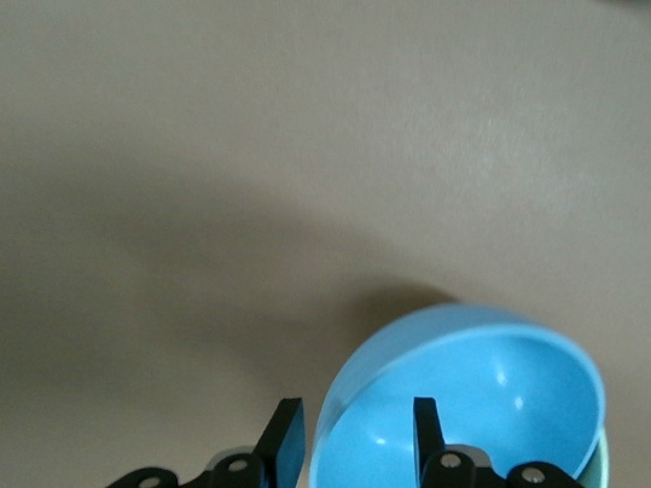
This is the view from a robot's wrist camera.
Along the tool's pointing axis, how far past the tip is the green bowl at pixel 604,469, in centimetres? About 6.7 centimetres, forward only.
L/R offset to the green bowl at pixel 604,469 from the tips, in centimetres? Around 12.0 centimetres to the right.
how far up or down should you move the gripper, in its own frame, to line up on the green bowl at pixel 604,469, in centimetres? You'd move 5.7 centimetres down.
